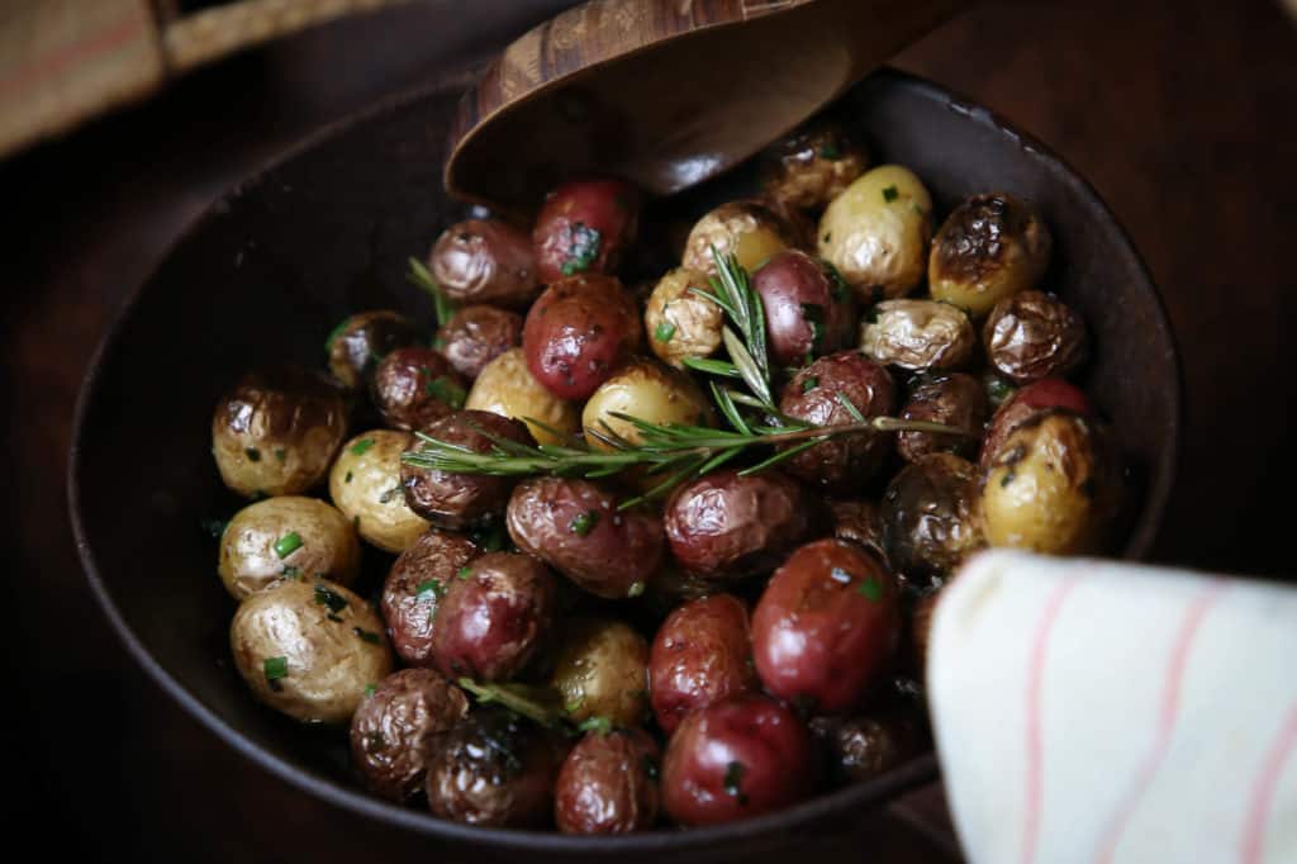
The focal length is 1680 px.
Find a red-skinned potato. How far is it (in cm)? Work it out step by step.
Location: (825, 626)
Edge pixels: (799, 701), (854, 544)
Apparent size = √((854 − 799)² + (701 − 544)²) = 166 px
True size ≈ 3.7 cm
Distance from the camera = focal length × true size ÷ apparent size = 1680 × 3.7 ÷ 166 = 37.4 cm
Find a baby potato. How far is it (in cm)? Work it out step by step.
Location: (309, 649)
Edge pixels: (231, 622), (385, 677)
Apparent size = √((385 − 231)² + (677 − 622)²) = 164 px
True size ≈ 4.0 cm
Distance from the camera = focal length × true size ÷ apparent size = 1680 × 4.0 ÷ 164 = 41.0 cm
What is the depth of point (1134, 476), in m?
0.39
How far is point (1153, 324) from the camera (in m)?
0.40
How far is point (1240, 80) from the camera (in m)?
0.56
